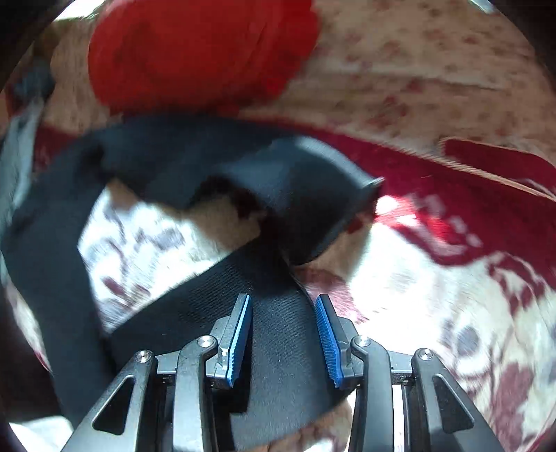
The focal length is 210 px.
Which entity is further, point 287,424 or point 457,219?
point 457,219

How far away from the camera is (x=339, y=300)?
130 mm

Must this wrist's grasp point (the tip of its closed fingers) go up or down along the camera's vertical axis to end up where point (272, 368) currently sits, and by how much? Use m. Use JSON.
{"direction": "down", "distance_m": 0.032}

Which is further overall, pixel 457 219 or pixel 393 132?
pixel 393 132

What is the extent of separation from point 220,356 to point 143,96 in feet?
1.195

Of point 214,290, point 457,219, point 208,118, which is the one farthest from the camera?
point 208,118

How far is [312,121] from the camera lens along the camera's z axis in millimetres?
277

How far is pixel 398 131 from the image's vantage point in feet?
0.874

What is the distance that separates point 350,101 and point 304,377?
0.344 metres

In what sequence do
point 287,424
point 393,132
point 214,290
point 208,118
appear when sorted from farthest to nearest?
point 393,132
point 208,118
point 214,290
point 287,424

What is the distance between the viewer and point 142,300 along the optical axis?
0.131 metres

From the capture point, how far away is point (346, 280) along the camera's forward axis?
0.135 meters

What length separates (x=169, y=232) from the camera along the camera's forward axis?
0.492 feet

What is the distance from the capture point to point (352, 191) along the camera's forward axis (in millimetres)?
124

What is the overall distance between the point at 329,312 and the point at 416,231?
10.7cm

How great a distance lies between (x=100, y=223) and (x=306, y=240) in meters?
0.201

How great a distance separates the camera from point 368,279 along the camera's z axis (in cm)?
13.4

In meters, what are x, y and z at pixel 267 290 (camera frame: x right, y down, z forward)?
(-0.007, 0.027, 0.129)

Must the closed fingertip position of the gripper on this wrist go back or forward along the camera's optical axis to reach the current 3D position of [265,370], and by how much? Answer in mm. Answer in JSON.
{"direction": "back", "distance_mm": 24}

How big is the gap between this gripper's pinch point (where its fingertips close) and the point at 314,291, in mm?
23

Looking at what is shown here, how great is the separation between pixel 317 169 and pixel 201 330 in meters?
0.120

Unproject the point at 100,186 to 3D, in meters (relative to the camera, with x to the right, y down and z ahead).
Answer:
(-0.209, -0.070, 0.178)

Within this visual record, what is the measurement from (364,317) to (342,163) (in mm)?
102

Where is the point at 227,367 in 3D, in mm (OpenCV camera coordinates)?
(-19, 44, 67)

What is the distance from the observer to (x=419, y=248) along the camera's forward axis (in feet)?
0.463

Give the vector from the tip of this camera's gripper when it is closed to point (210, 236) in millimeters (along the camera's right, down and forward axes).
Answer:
(-51, -43, 20)

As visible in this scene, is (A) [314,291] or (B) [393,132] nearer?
(A) [314,291]
